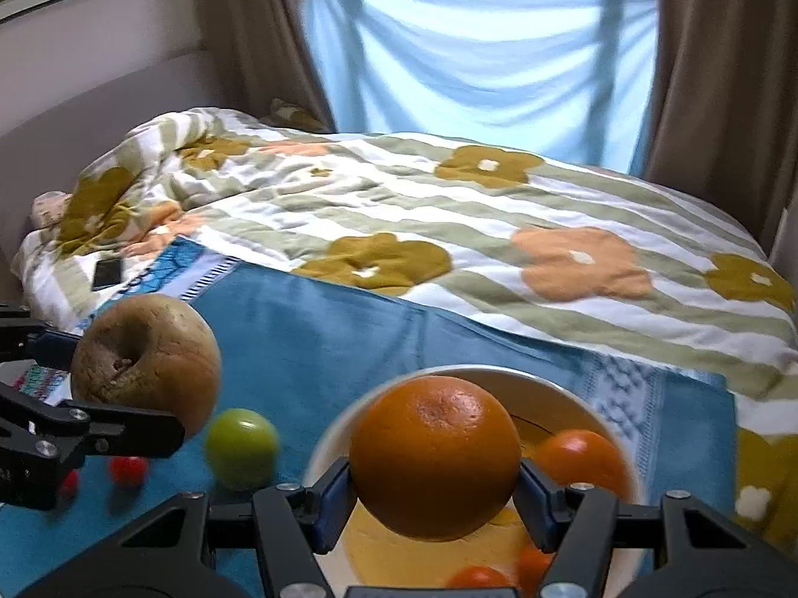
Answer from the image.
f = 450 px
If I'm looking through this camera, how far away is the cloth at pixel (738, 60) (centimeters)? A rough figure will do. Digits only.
81
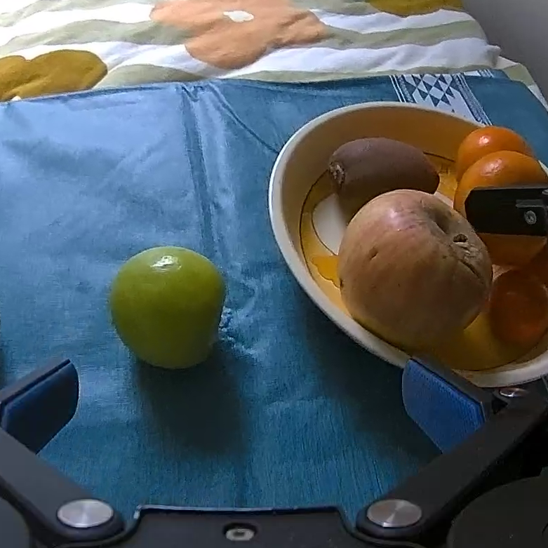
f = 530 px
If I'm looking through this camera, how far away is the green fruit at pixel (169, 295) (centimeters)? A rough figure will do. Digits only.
22
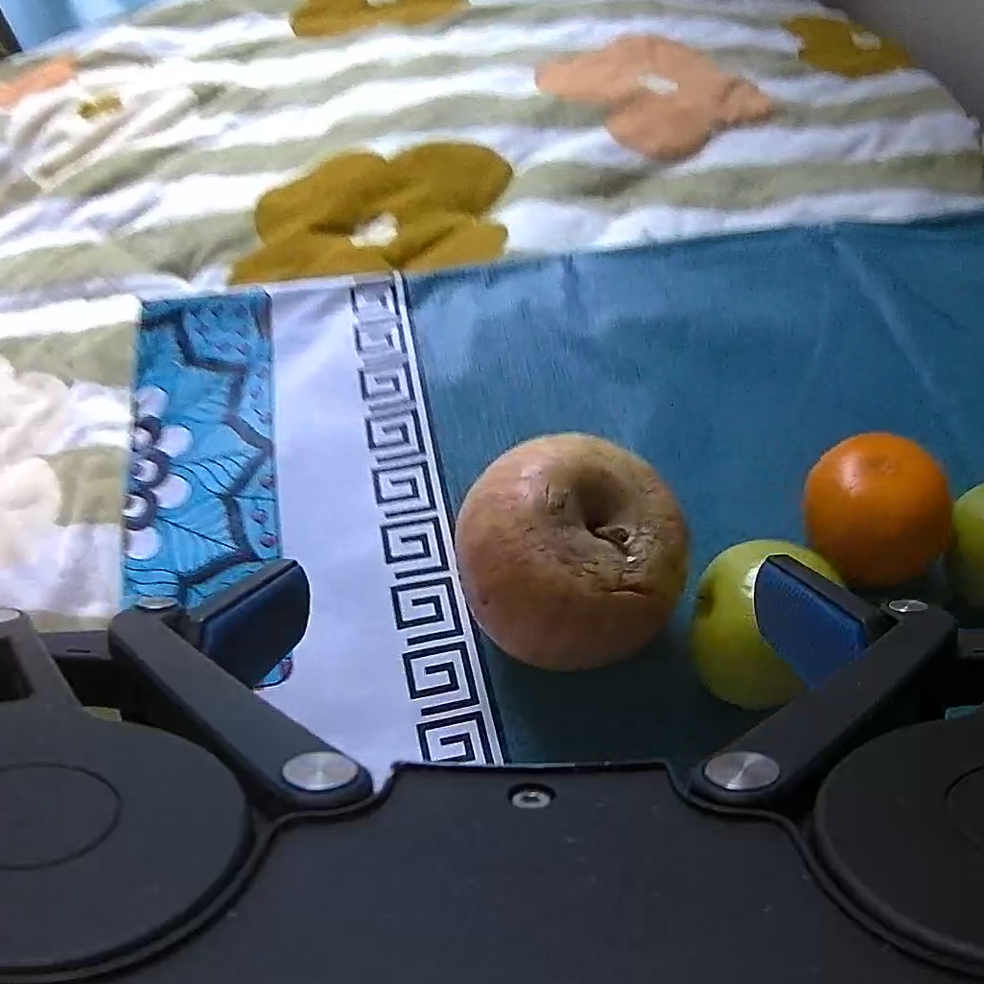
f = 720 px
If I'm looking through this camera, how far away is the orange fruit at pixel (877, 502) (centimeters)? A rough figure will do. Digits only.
23
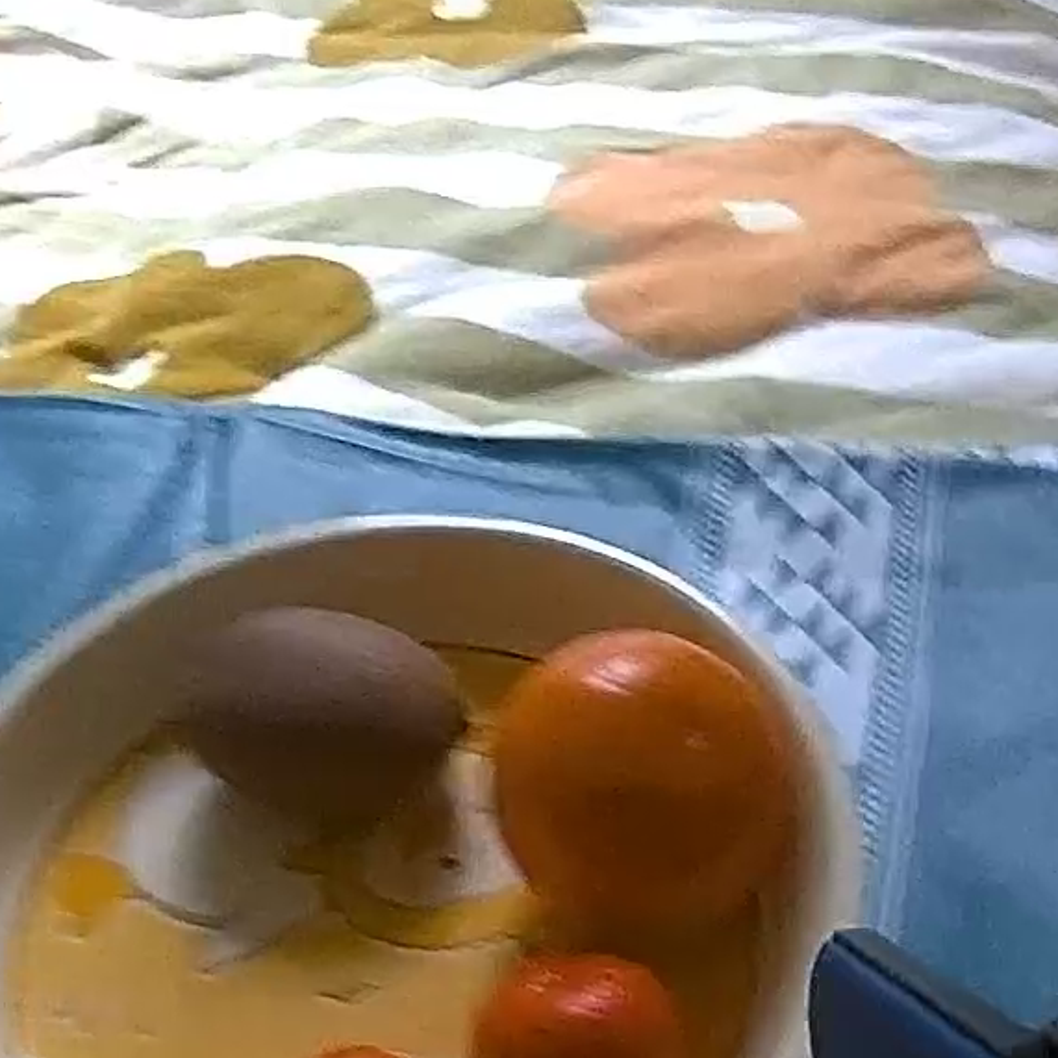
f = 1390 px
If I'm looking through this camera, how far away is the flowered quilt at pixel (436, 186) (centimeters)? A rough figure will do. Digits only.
93
